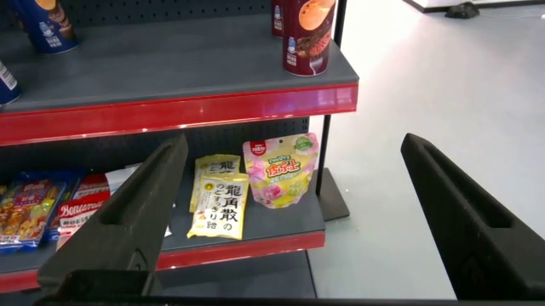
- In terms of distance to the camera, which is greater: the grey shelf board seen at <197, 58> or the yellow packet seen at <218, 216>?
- Of the grey shelf board seen at <197, 58> and the yellow packet seen at <218, 216>, the more remote from the camera is the yellow packet.
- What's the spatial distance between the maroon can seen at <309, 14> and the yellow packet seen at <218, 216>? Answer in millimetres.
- In the real scene, the maroon can seen at <309, 14> and the yellow packet seen at <218, 216> are separated by 525 mm, point to point.
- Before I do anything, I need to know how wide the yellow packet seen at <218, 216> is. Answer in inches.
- The true width of the yellow packet seen at <218, 216> is 4.8 in.
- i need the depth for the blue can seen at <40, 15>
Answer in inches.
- The blue can seen at <40, 15> is at a depth of 17.3 in.
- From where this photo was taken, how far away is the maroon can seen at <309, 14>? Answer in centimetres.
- The camera sees the maroon can seen at <309, 14> at a depth of 33.4 cm.
